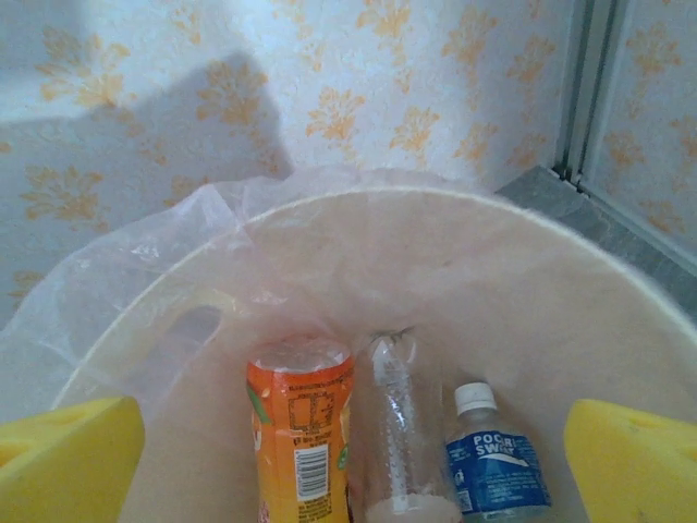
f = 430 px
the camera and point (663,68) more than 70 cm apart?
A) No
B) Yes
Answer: A)
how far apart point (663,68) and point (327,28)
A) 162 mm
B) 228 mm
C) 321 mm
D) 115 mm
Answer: C)
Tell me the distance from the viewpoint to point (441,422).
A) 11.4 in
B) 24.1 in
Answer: A)
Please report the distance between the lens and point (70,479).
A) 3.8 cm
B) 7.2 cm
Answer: B)
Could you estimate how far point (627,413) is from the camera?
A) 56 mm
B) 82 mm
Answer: B)
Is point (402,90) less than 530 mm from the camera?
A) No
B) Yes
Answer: B)
